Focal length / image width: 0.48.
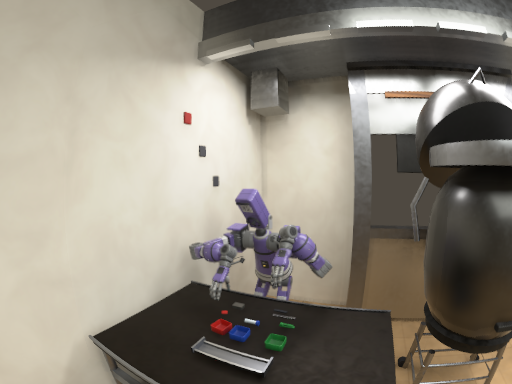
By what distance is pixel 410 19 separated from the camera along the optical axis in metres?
1.058

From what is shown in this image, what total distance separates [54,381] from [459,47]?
11.645 feet

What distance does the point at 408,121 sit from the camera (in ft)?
6.367

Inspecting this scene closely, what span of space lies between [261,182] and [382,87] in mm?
1729

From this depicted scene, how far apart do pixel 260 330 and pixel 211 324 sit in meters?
0.229

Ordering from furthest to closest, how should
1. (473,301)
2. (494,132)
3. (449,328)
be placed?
(494,132), (449,328), (473,301)

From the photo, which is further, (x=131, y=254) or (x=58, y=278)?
(x=131, y=254)

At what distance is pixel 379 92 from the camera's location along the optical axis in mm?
2003

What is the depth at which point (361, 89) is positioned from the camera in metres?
2.073

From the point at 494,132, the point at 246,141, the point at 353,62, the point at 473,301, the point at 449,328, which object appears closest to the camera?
the point at 473,301

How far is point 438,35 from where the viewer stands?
1.076 m

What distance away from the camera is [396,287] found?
207.4 centimetres

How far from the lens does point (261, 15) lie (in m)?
1.519

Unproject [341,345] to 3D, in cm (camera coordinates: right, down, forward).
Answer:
(36.1, 64.9, 85.0)

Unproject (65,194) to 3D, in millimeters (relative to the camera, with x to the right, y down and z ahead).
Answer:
(-863, 11, 874)

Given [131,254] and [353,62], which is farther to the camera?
[353,62]

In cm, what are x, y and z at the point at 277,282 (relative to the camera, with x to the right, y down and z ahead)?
(9.2, 38.9, 100.1)

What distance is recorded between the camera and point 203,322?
1.074 meters

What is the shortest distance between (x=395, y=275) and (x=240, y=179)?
1860mm

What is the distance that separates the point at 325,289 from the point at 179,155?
88.23 inches

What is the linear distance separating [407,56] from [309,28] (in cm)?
119.1

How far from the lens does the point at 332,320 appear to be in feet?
3.451

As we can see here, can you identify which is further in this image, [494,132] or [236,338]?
[494,132]
